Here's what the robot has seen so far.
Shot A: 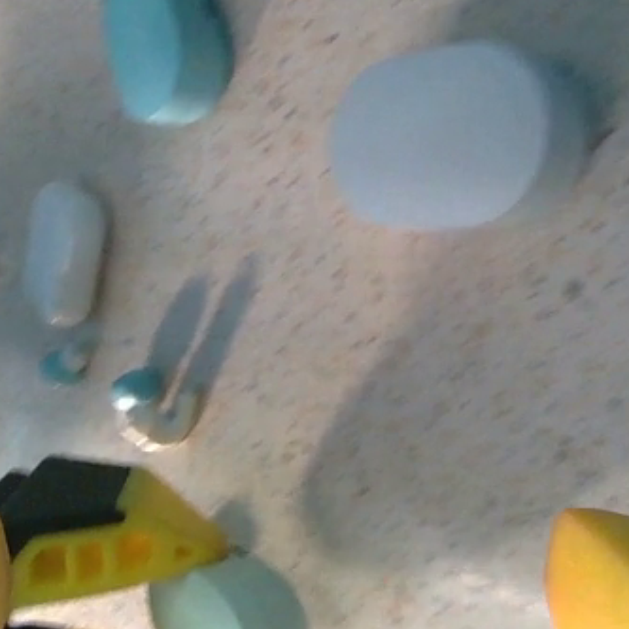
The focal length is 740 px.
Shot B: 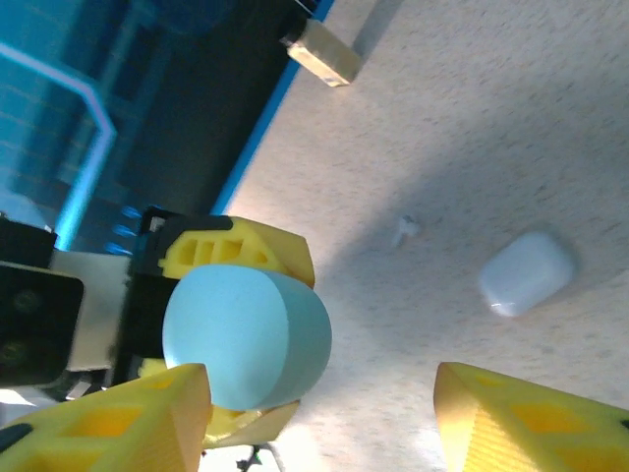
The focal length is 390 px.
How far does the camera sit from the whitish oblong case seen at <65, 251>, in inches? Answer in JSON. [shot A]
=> {"estimate_in": 12.1}
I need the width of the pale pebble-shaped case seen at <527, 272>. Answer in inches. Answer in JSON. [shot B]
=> {"estimate_in": 1.7}
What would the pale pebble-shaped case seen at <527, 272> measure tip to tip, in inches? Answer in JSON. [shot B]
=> {"estimate_in": 2.4}
